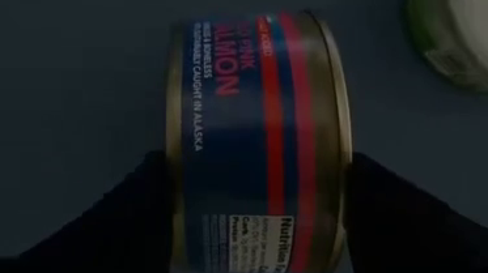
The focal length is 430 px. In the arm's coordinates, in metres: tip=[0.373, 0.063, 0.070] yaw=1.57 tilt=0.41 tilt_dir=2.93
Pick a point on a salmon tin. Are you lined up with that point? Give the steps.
Salmon tin: at (254, 140)
Where the gripper would land: (252, 168)
Error right in the image ≈ -0.003 m
Error up in the image ≈ 0.008 m
Image right, in the arm's axes = (cos(yaw), sin(yaw)) = (cos(1.57), sin(1.57)) = (0.001, 1.000)
Image up, in the arm's axes = (-sin(yaw), cos(yaw)) = (-1.000, 0.001)
Move = error right * image right + error up * image up = -0.003 * (0.001, 1.000) + 0.008 * (-1.000, 0.001) = (-0.008, -0.003) m
Goal = tip + move = (0.373, 0.063) + (-0.008, -0.003) = (0.365, 0.060) m
Distance to move = sqrt((-0.008)^2 + (-0.003)^2) = 0.009 m
Lined up (within 0.02 m)? 0.009 < 0.02, so yes
